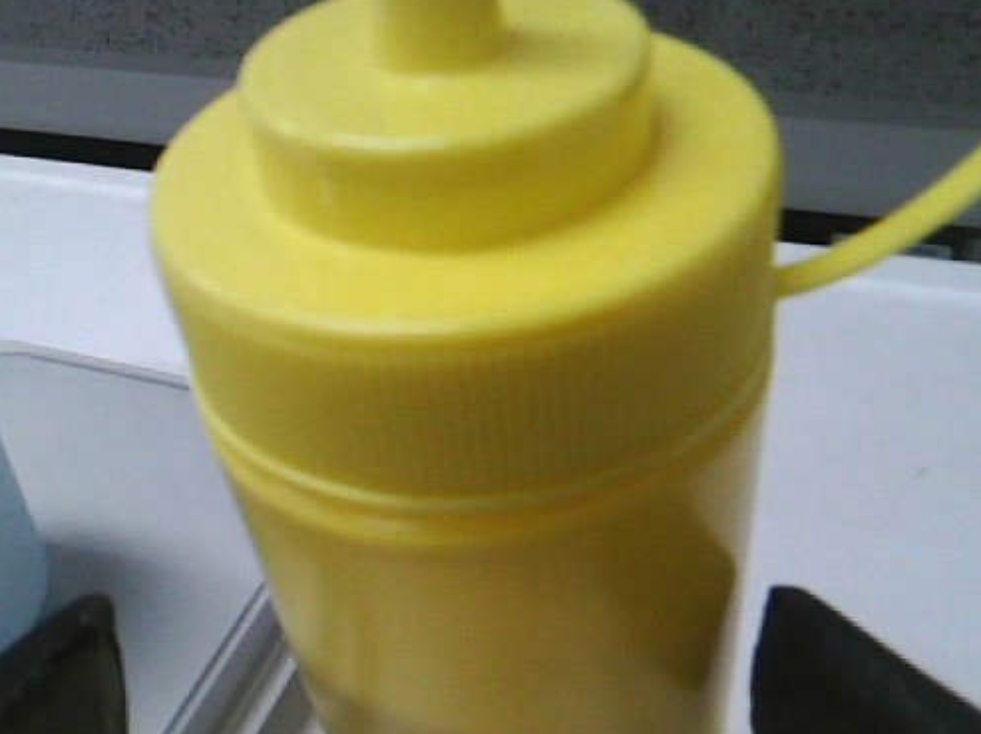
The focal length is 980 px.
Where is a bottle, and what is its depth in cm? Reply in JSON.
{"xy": [468, 225], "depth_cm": 7.7}
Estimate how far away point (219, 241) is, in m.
0.085
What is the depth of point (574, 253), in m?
0.077
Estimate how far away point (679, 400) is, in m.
0.084
